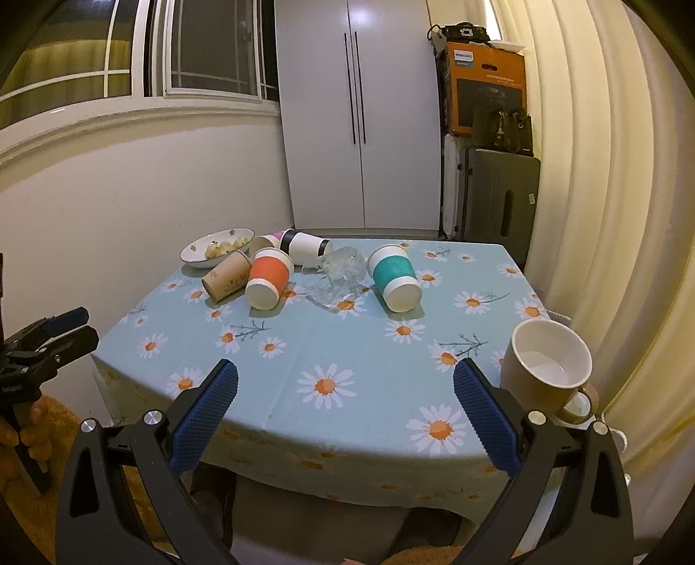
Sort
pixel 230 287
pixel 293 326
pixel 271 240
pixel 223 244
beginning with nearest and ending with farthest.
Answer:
pixel 293 326, pixel 230 287, pixel 271 240, pixel 223 244

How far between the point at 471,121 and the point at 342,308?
1269 mm

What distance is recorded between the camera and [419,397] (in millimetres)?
261

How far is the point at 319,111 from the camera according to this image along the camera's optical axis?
55.83 inches

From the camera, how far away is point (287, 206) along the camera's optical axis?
1.799 meters

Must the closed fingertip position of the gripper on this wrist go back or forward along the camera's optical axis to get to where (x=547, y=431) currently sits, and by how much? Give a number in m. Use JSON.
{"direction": "back", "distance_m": 0.076}

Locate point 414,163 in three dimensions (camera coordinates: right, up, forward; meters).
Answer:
(0.436, 0.781, 1.494)

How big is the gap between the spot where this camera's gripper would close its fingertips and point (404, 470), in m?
0.180

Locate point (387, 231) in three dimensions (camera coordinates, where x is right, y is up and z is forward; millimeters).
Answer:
(297, 394, 1781)

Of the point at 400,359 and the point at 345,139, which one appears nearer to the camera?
the point at 400,359

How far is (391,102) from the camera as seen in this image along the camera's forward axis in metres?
1.311

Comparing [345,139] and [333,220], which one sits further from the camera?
[333,220]

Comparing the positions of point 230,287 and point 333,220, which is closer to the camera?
point 230,287

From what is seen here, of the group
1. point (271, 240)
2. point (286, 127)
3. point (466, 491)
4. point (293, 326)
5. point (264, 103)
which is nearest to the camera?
point (466, 491)

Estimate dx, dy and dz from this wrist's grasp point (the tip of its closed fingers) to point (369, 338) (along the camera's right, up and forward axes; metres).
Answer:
(0.033, -0.029, 0.219)

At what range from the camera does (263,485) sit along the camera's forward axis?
0.507 meters

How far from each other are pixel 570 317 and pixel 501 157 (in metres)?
0.769

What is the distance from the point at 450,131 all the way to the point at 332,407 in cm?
149.7

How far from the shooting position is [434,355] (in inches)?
12.19

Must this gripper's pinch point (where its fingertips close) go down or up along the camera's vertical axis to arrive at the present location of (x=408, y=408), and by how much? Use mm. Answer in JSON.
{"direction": "down", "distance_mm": 87}

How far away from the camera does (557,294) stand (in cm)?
90.2

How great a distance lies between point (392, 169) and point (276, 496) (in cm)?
170.5

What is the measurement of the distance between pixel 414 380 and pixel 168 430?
0.265 m

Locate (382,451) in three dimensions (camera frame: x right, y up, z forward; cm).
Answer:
(3.6, -15.1, 21.4)

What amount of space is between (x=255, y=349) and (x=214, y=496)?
1.489ft

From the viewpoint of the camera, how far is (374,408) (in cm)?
25.6

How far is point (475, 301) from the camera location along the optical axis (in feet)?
1.296
